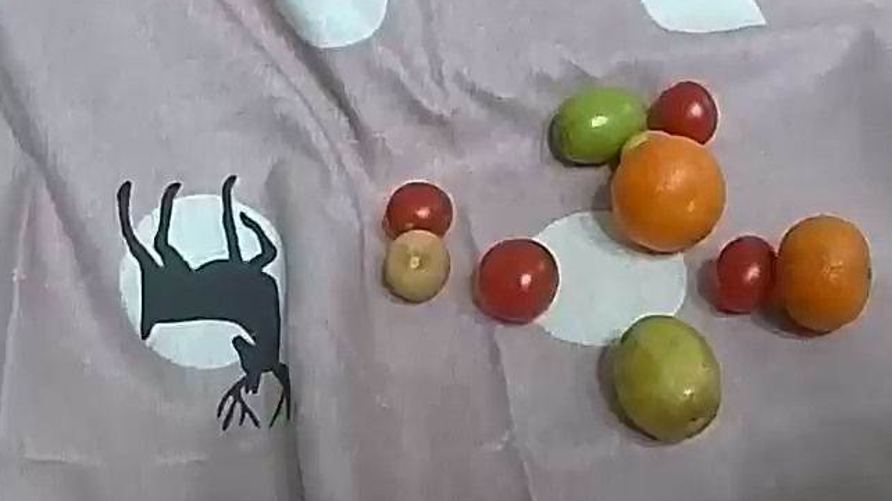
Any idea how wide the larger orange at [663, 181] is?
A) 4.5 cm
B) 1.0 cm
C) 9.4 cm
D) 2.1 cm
A
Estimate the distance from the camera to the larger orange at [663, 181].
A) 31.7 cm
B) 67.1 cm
A
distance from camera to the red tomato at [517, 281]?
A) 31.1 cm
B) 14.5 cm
A
